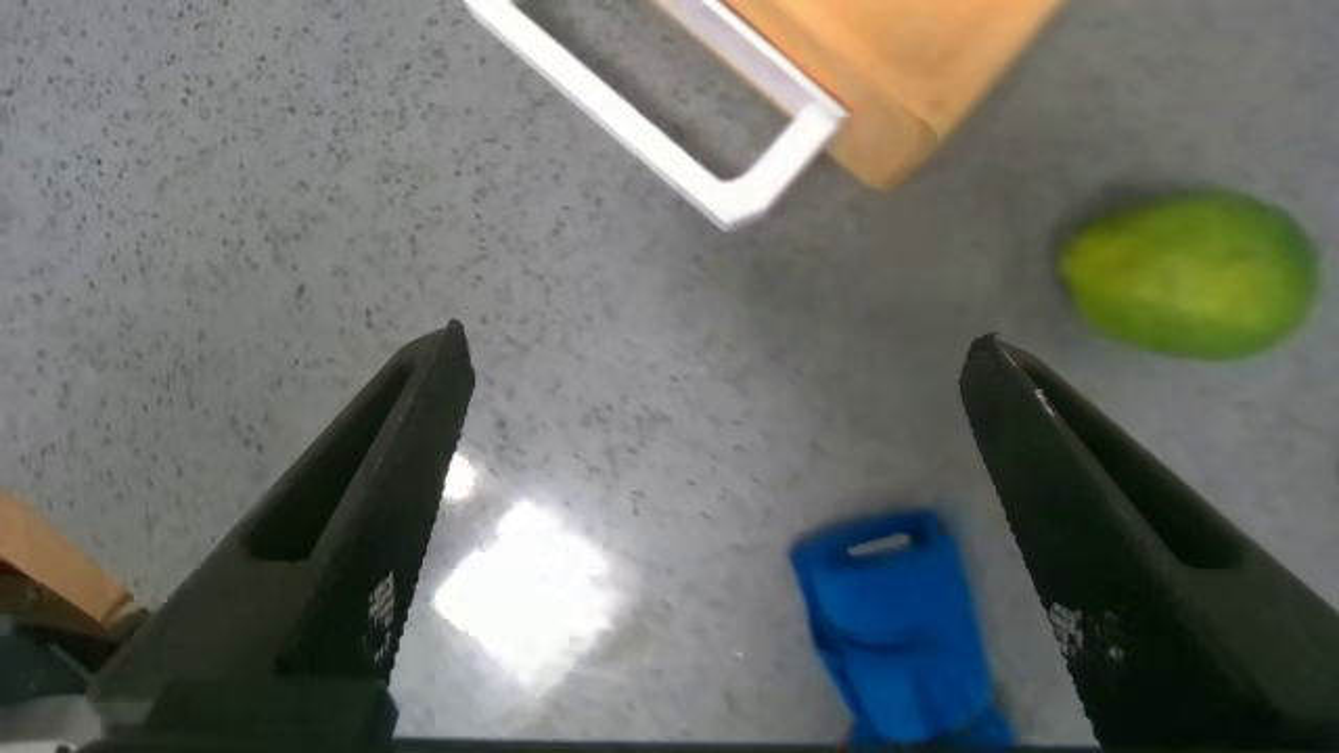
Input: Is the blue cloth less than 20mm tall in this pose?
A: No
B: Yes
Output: A
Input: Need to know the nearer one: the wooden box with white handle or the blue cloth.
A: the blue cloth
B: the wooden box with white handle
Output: B
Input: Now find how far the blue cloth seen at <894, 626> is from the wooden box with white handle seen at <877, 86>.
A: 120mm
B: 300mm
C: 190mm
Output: C
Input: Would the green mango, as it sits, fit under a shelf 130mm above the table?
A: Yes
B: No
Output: A
